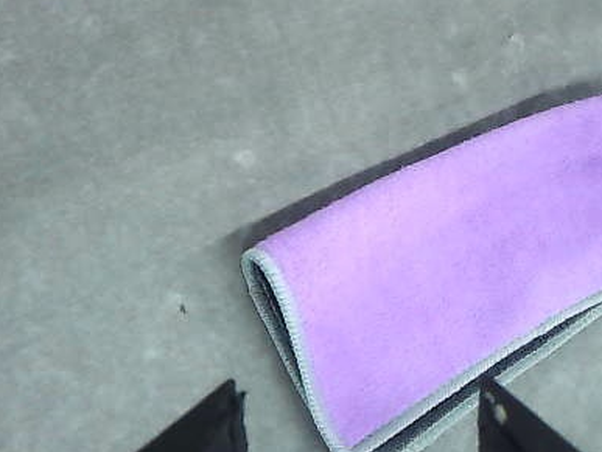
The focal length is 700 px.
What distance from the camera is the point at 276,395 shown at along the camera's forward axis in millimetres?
306

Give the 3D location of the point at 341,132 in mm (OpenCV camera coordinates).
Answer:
(19, -44, 335)

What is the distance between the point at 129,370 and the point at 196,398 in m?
0.03

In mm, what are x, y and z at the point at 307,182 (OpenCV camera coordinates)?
(3, -20, 324)

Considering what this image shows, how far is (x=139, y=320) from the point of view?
11.34 inches

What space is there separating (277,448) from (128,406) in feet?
0.22

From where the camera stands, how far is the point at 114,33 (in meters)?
0.30

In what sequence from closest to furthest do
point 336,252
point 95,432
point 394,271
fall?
point 95,432, point 336,252, point 394,271

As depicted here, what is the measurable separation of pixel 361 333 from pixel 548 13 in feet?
0.74

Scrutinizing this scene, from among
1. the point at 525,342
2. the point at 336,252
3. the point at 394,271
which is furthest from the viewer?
the point at 525,342

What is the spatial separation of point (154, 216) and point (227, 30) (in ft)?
0.30

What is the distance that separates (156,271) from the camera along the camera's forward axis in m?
0.29

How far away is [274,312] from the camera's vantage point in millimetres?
306

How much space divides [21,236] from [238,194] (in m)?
0.09

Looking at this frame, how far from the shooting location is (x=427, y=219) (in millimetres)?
330

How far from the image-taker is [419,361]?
0.32 m

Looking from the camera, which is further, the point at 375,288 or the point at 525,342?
the point at 525,342

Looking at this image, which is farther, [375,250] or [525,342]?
[525,342]

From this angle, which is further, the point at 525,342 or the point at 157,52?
the point at 525,342

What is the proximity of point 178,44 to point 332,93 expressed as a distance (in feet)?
0.24

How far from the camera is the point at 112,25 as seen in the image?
0.30 m

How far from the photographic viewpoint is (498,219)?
13.91 inches

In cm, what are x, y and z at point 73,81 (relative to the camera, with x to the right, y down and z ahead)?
(-8.9, -5.7, 29.0)
